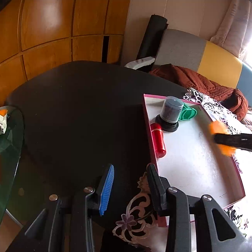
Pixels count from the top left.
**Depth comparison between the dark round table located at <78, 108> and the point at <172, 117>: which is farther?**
The dark round table located at <78, 108> is the farther one.

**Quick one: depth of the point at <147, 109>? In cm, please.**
Maybe 30.3 centimetres.

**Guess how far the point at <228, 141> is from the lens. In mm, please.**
127 millimetres or so.

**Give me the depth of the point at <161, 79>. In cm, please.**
Roughly 49.1 centimetres from the viewpoint.

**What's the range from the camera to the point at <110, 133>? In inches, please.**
The point at <110, 133> sits about 9.4 inches away.

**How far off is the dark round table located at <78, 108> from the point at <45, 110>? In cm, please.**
Looks like 10.6 centimetres.

